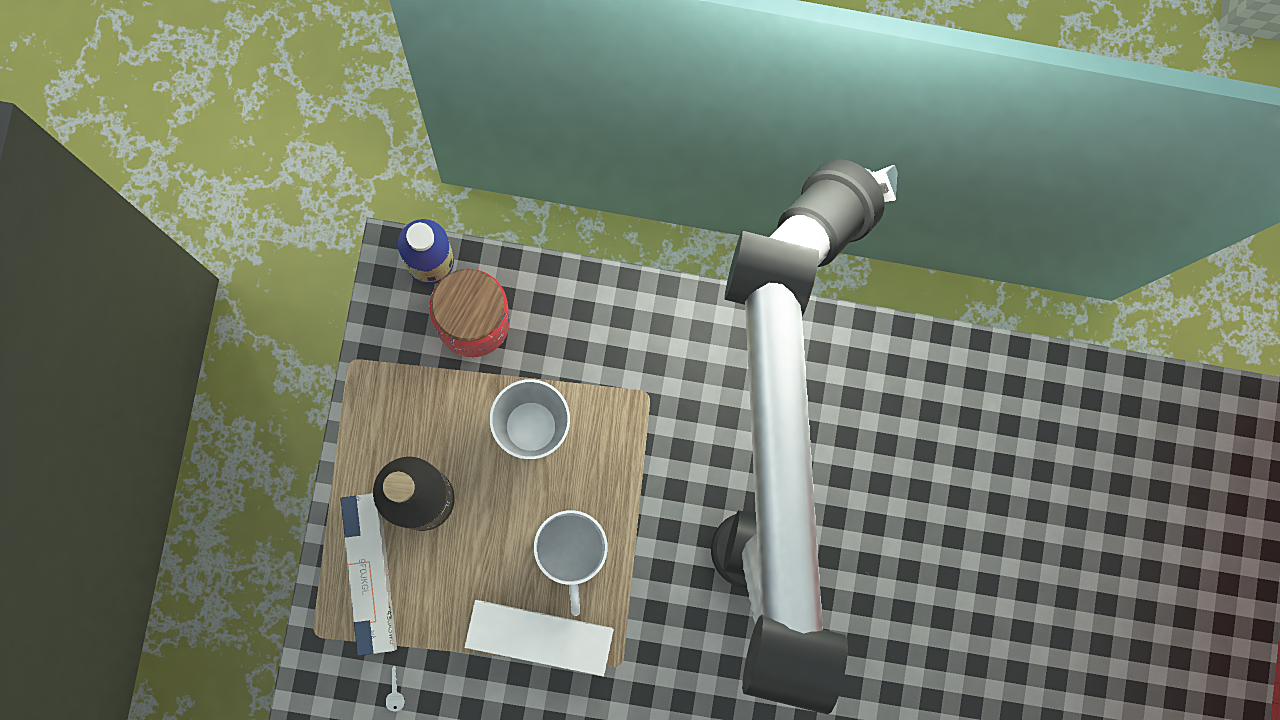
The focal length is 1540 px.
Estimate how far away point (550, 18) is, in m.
1.800
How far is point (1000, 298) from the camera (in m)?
2.741
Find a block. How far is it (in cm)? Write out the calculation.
Position in the image: (539, 638)
Edges: (470, 623), (608, 652)
Apparent size = √((608 - 470)² + (652 - 623)²) = 141 px
True size ≈ 16.4 cm
Distance = focal length · true size / apparent size = 1540 · 16.4 / 141 = 179.1 cm
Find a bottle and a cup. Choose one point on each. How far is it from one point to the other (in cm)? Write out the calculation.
Bottle: at (426, 251), depth ≈ 174.7 cm
Cup: at (529, 419), depth ≈ 185.0 cm
Difference across the image ≈ 22.4 cm
Depth difference = 185.0 - 174.7 = 10.3 cm
Total distance = √(difference across the image² + depth difference²) = √(22.4² + 10.3²) = 24.7 cm
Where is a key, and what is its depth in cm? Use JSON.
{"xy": [395, 695], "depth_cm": 180.0}
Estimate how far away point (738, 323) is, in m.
1.885
